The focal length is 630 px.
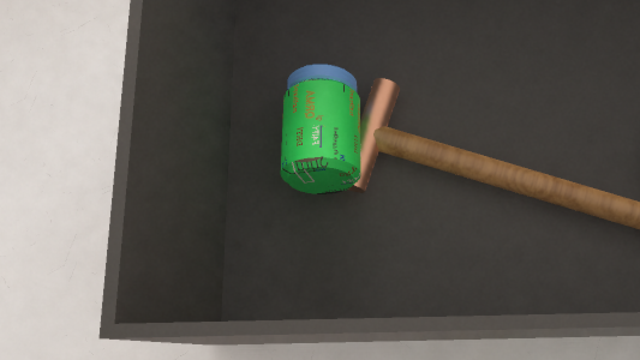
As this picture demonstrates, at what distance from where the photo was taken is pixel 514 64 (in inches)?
24.67

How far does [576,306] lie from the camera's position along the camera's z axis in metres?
0.554

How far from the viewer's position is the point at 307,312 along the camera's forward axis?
1.925 ft

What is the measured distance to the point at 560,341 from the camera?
55.1 cm

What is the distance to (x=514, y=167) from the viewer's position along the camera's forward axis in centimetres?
57.4

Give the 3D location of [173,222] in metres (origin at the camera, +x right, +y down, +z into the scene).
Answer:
(-0.106, 0.032, 0.484)

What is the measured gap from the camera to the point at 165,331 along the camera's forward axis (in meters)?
0.380

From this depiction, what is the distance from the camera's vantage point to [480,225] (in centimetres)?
58.7

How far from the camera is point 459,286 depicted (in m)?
0.574

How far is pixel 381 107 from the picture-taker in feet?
1.983
